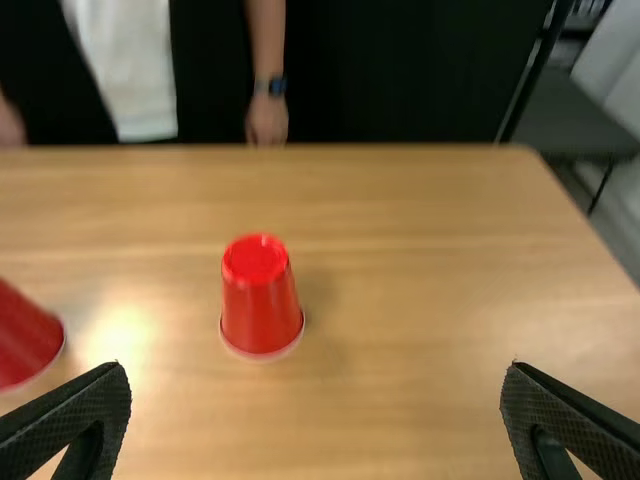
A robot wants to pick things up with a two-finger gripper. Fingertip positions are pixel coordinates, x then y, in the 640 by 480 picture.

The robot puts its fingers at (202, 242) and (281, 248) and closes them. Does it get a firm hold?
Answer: No

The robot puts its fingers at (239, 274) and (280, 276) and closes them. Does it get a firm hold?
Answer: No

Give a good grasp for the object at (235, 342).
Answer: [[211, 293], [303, 280]]

